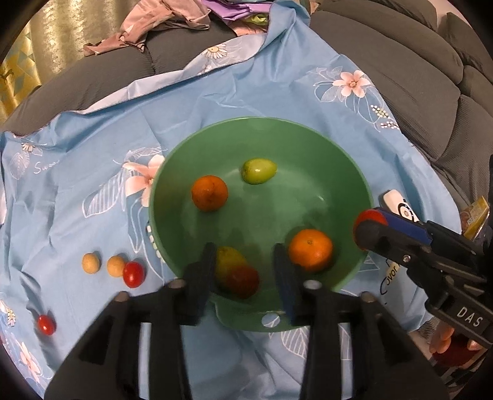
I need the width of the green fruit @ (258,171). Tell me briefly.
About 3.3 centimetres.
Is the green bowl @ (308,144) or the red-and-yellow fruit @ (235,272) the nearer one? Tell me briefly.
Looks like the red-and-yellow fruit.
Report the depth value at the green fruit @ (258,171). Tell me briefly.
Roughly 23.3 centimetres.
